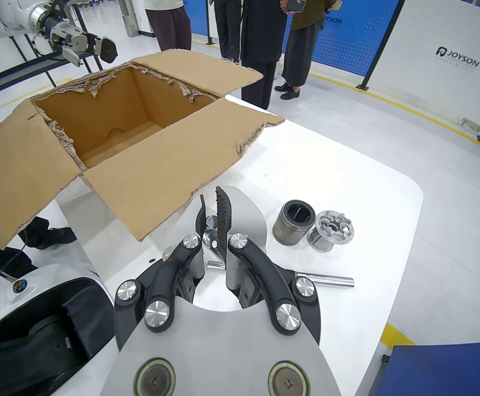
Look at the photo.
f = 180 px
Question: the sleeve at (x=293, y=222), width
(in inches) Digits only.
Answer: 1.9

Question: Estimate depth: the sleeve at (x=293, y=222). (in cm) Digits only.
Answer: 25.6

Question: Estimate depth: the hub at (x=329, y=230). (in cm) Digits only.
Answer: 26.0

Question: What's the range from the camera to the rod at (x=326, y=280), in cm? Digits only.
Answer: 26.3

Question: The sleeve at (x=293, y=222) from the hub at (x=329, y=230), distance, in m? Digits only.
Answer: 0.059

